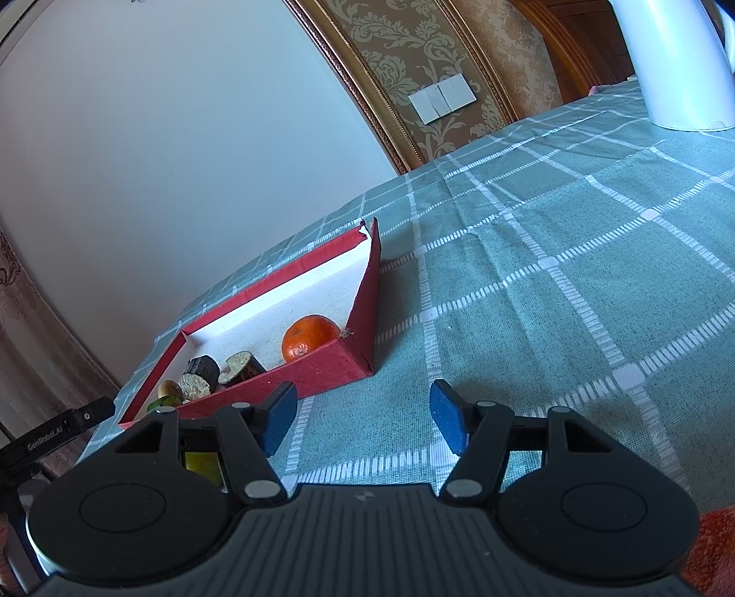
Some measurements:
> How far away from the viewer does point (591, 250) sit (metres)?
roughly 0.186 m
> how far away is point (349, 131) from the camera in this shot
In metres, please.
roughly 0.843 m
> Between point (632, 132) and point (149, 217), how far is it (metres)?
roughly 1.139 m
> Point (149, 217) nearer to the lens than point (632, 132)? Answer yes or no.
no
